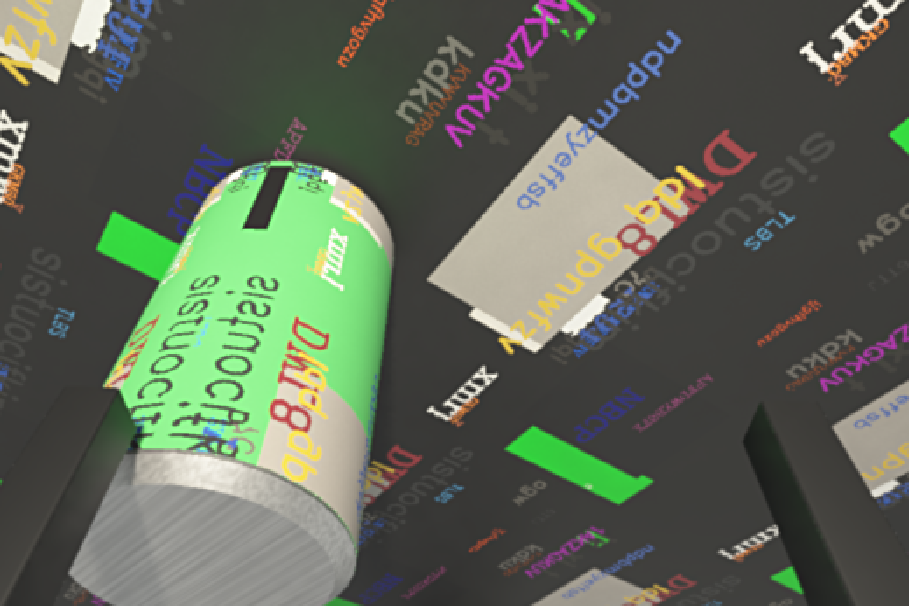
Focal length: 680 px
[request] How far is the can displaced sideways from the gripper fingers in m? No need to be exact. Number only. Positive means right.
[reply] -0.04
[request] How far ahead, along the approach direction, is the can from the gripper fingers in m? No need to be exact. Number only.
[reply] 0.01
[request] How much farther forward along the approach axis is the surface at (x=689, y=35) than the fingertips in m? No need to be exact. Number only.
[reply] 0.12
[request] So if I just push forward from here, do I pass within 0.04 m of the surface at (x=689, y=35)?
[reply] no
